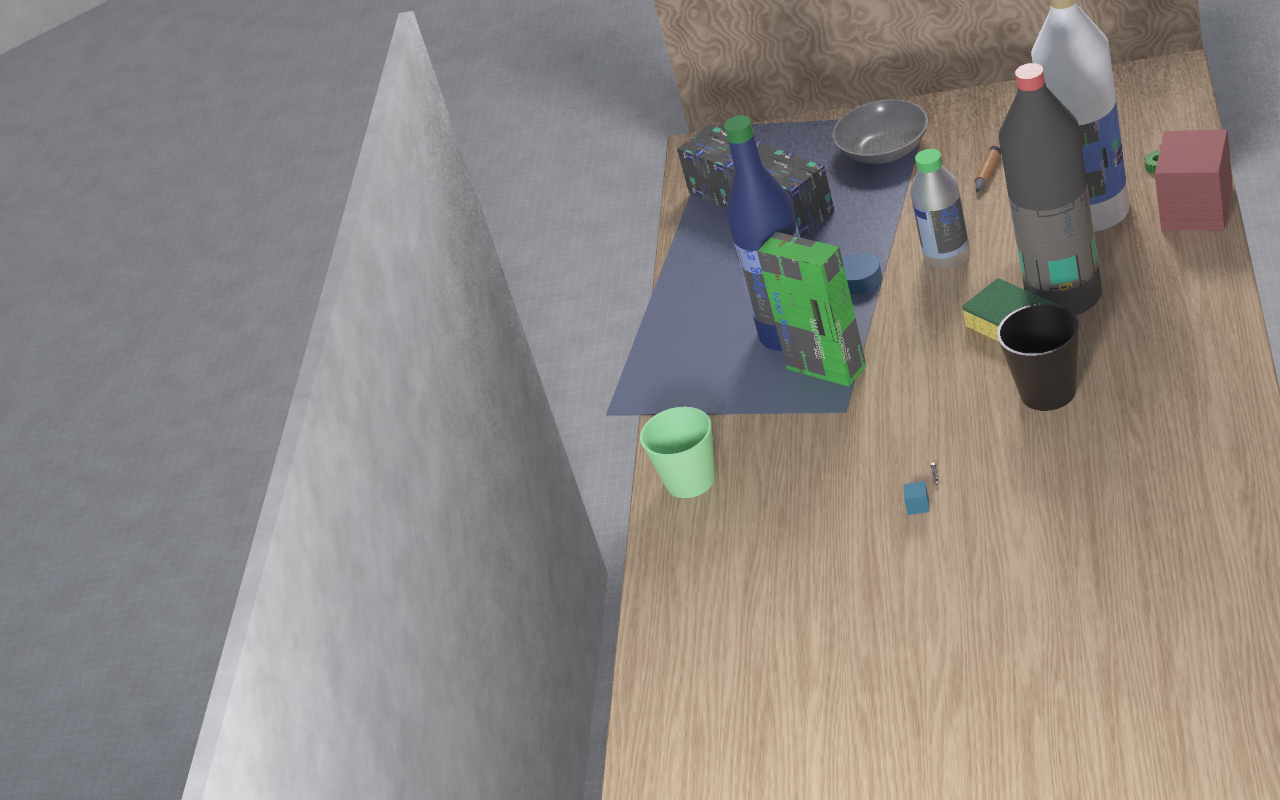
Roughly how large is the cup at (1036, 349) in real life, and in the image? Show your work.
True size: about 11.6 cm
Edge pixels: (1035, 409), (1038, 304)
Size in the image = sqrt((1038 - 1035)^2 + (409 - 304)^2) = 105 px
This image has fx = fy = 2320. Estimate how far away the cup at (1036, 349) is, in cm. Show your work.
Distance from the camera = focal length * true size / size in the image = 2320 * 11.6 / 105 = 256.3 cm
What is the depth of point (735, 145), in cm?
258.8
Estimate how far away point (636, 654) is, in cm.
242.3
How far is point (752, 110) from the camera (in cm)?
336.6
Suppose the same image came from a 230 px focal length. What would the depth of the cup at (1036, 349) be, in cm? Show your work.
Distance from the camera = focal length * true size / size in the image = 230 * 11.6 / 105 = 25.4 cm
